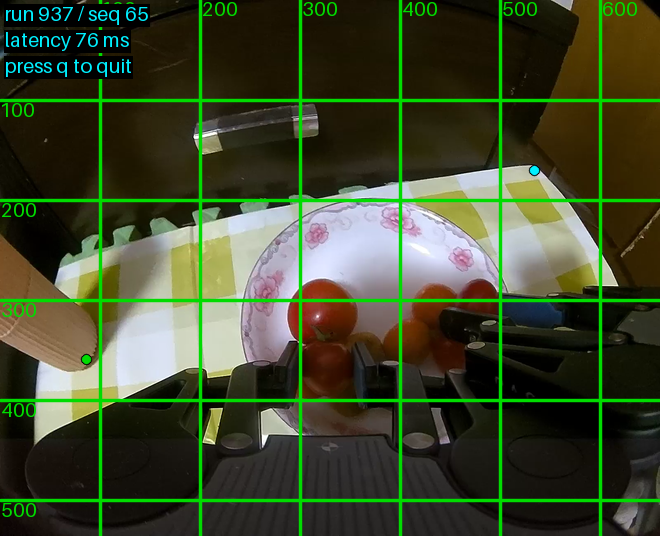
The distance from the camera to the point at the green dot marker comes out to 7.3 in.
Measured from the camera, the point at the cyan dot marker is 11.2 in away.
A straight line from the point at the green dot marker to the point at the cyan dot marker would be 19.2 in long.
